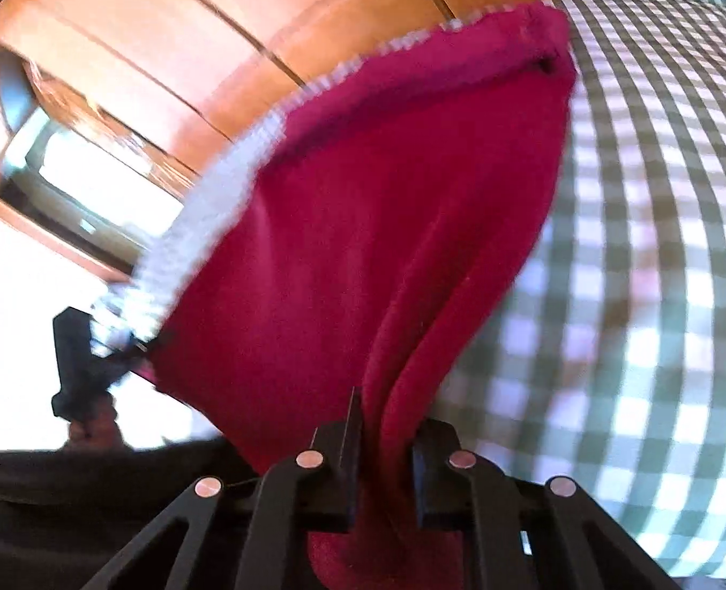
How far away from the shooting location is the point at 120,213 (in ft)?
6.893

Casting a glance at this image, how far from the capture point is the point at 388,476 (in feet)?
0.295

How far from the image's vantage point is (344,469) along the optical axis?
3.07 inches

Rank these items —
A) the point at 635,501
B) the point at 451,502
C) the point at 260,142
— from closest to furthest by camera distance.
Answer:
1. the point at 451,502
2. the point at 635,501
3. the point at 260,142

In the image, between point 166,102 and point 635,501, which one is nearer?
point 635,501

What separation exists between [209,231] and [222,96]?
0.450 metres

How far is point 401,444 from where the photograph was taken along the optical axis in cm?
9.0

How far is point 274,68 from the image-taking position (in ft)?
2.074

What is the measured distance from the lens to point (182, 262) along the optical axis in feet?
2.236

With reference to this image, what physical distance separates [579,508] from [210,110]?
1.110 m

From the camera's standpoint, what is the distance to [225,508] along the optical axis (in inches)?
2.48

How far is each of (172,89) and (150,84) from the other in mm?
91

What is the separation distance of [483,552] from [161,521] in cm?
7.1

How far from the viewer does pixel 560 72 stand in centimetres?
19.6

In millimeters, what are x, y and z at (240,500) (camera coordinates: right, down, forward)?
(-32, 51, 68)

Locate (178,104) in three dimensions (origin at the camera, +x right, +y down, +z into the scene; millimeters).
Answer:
(-592, -617, 811)

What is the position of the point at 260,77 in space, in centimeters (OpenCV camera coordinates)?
(-26.0, -54.4, 66.6)

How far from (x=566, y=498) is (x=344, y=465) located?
0.188ft

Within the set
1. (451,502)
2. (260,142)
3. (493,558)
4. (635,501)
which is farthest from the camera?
(260,142)

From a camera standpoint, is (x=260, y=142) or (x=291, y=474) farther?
(x=260, y=142)

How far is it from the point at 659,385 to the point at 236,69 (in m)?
0.944

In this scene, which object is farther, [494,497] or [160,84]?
[160,84]

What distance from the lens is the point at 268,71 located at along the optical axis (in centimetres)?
64.2
